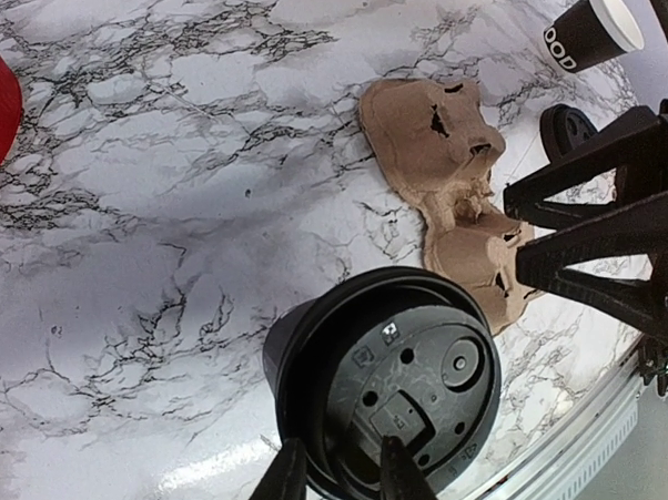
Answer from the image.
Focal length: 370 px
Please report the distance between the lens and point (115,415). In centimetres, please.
approximately 17.9 cm

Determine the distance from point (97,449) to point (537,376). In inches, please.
approximately 13.6 in

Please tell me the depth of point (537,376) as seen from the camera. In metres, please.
approximately 0.289 m

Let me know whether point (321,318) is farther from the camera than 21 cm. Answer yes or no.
no

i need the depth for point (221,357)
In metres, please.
approximately 0.206 m

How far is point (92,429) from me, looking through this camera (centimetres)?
approximately 17.2 cm

